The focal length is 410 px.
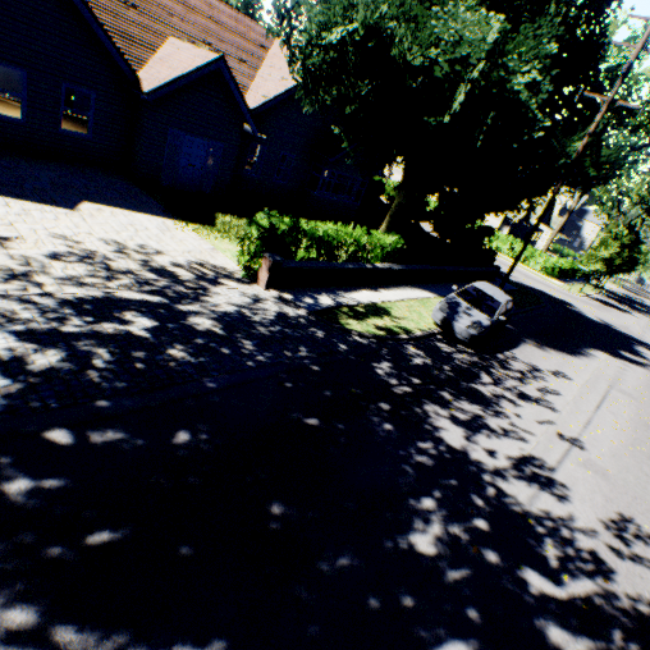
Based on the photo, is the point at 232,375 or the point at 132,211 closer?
the point at 232,375

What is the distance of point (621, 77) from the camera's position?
14539mm

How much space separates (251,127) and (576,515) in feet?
60.2

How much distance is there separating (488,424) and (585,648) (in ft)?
15.7

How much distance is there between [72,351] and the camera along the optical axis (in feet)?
22.2

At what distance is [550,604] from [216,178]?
1917cm

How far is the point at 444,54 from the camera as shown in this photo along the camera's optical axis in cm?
1401

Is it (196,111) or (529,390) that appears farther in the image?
(196,111)

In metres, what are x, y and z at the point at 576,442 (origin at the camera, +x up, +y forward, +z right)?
(-3.07, 10.21, 6.58)

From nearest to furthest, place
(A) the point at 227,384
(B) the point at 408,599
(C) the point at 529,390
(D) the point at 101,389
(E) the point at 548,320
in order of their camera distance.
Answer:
1. (B) the point at 408,599
2. (D) the point at 101,389
3. (A) the point at 227,384
4. (C) the point at 529,390
5. (E) the point at 548,320

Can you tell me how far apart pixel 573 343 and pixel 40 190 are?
22093 mm

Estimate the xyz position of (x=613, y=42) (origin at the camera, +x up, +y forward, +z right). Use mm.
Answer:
(10253, 14770, 10541)

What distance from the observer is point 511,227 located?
4930 centimetres

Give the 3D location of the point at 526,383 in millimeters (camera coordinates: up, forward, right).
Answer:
(-1867, 12609, 6432)

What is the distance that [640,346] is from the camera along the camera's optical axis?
25.0m

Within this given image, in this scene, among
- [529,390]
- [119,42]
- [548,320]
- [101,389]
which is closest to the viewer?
[101,389]

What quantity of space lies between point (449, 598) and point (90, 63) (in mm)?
18726

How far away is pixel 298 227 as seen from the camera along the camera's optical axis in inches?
498

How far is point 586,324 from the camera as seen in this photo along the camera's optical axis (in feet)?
81.4

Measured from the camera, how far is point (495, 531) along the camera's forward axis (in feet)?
21.0

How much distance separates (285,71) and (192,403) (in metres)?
20.2

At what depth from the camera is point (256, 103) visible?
19684mm
